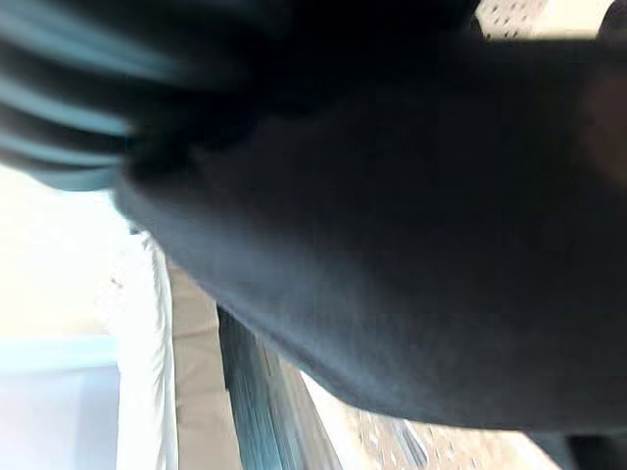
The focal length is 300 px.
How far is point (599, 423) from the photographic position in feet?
0.171

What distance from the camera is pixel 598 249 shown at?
0.046 metres

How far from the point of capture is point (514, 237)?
0.049 metres

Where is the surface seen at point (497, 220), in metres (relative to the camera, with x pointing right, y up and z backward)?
(0.032, 0.004, -0.050)

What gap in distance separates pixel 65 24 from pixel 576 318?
0.092m

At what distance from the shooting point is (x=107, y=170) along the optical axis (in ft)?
0.231

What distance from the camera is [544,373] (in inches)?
2.03

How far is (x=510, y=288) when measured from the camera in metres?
0.050

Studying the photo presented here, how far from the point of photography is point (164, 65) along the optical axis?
0.170 ft

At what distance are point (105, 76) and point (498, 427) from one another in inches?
4.05

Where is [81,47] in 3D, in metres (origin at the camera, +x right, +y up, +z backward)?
(-0.036, 0.032, -0.047)

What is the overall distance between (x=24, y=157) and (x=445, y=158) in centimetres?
8.9

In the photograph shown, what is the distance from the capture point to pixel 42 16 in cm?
4.5

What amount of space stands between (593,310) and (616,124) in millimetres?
29

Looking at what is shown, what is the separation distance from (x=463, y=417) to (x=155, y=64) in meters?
0.091

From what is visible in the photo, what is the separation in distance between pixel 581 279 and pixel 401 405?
4.3 centimetres

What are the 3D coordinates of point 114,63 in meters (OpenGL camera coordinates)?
(-0.033, 0.031, -0.050)

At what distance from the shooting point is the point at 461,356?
5.5 cm
